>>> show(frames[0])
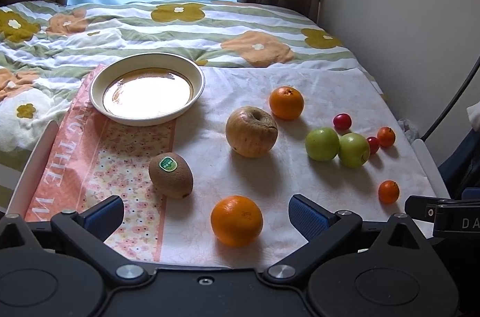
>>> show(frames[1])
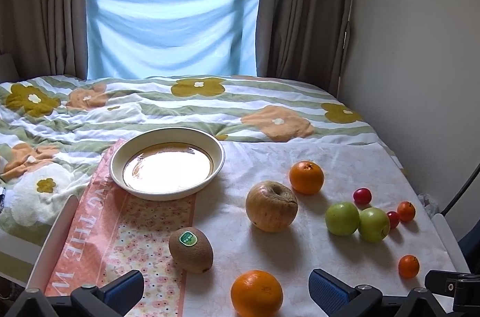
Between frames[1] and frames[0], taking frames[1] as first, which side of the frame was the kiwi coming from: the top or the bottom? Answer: the bottom
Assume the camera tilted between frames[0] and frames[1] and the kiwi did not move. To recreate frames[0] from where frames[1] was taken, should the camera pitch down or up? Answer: down
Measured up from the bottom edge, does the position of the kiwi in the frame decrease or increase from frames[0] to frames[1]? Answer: decrease
